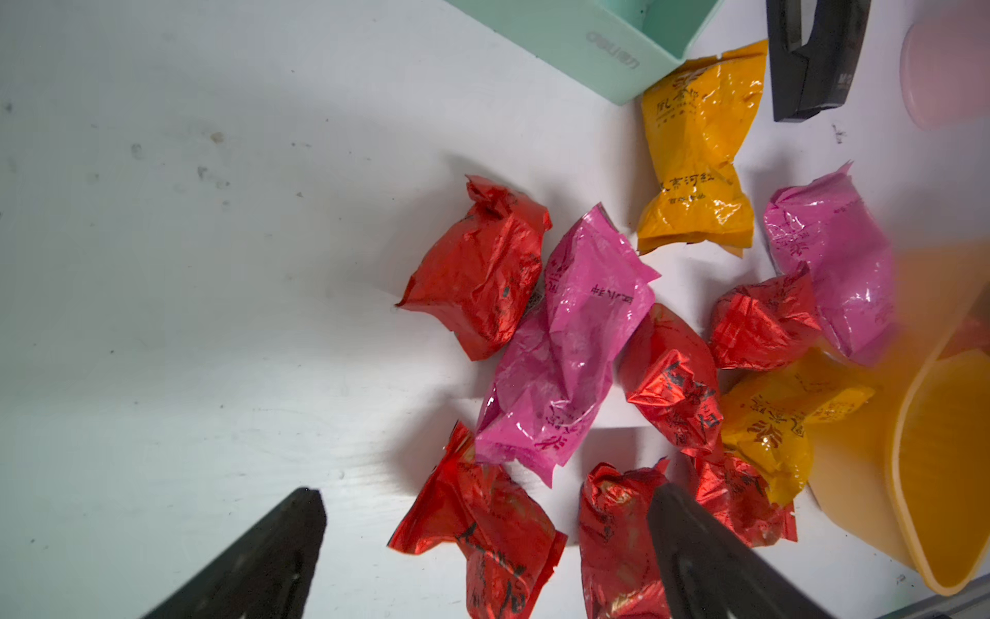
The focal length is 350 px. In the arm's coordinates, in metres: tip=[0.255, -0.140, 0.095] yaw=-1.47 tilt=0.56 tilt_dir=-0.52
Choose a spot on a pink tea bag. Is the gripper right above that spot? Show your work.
Pink tea bag: at (551, 383)
Spot straight below the gripper: (433, 407)
Error right in the picture ≈ 0.046 m
Error up in the picture ≈ 0.016 m
Picture right, in the arm's axes = (cos(yaw), sin(yaw)) = (cos(-1.47), sin(-1.47)) = (0.101, -0.995)
Picture up, in the arm's axes = (-sin(yaw), cos(yaw)) = (0.995, 0.101)
Move = error right * picture right + error up * picture up = 0.046 * (0.101, -0.995) + 0.016 * (0.995, 0.101) = (0.021, -0.044) m
New position = tip + move = (0.255, -0.140) + (0.021, -0.044) = (0.276, -0.184) m
Length of the move = sqrt(0.021^2 + (-0.044)^2) = 0.049 m
Lined up (within 0.02 m)? 0.049 >= 0.02, so no
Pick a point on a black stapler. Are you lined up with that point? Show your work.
Black stapler: at (812, 69)
Spot straight below the gripper: (433, 407)
Error right in the picture ≈ 0.255 m
Error up in the picture ≈ 0.196 m
Picture right, in the arm's axes = (cos(yaw), sin(yaw)) = (cos(-1.47), sin(-1.47)) = (0.101, -0.995)
Picture up, in the arm's axes = (-sin(yaw), cos(yaw)) = (0.995, 0.101)
Move = error right * picture right + error up * picture up = 0.255 * (0.101, -0.995) + 0.196 * (0.995, 0.101) = (0.221, -0.234) m
New position = tip + move = (0.255, -0.140) + (0.221, -0.234) = (0.476, -0.374) m
Length of the move = sqrt(0.221^2 + (-0.234)^2) = 0.322 m
Lined up (within 0.02 m)? 0.322 >= 0.02, so no
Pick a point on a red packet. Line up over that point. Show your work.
Red packet: at (472, 282)
Spot straight below the gripper: (433, 407)
Error right in the picture ≈ 0.011 m
Error up in the picture ≈ 0.058 m
Picture right, in the arm's axes = (cos(yaw), sin(yaw)) = (cos(-1.47), sin(-1.47)) = (0.101, -0.995)
Picture up, in the arm's axes = (-sin(yaw), cos(yaw)) = (0.995, 0.101)
Move = error right * picture right + error up * picture up = 0.011 * (0.101, -0.995) + 0.058 * (0.995, 0.101) = (0.059, -0.005) m
New position = tip + move = (0.255, -0.140) + (0.059, -0.005) = (0.314, -0.145) m
Length of the move = sqrt(0.059^2 + (-0.005)^2) = 0.059 m
Lined up before the move (within 0.02 m)? 0.059 >= 0.02, so no
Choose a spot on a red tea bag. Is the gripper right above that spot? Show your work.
Red tea bag: at (764, 319)
Spot straight below the gripper: (433, 407)
Error right in the picture ≈ 0.185 m
Error up in the picture ≈ 0.041 m
Picture right, in the arm's axes = (cos(yaw), sin(yaw)) = (cos(-1.47), sin(-1.47)) = (0.101, -0.995)
Picture up, in the arm's axes = (-sin(yaw), cos(yaw)) = (0.995, 0.101)
Move = error right * picture right + error up * picture up = 0.185 * (0.101, -0.995) + 0.041 * (0.995, 0.101) = (0.059, -0.180) m
New position = tip + move = (0.255, -0.140) + (0.059, -0.180) = (0.314, -0.320) m
Length of the move = sqrt(0.059^2 + (-0.180)^2) = 0.189 m
Lined up (within 0.02 m)? 0.189 >= 0.02, so no
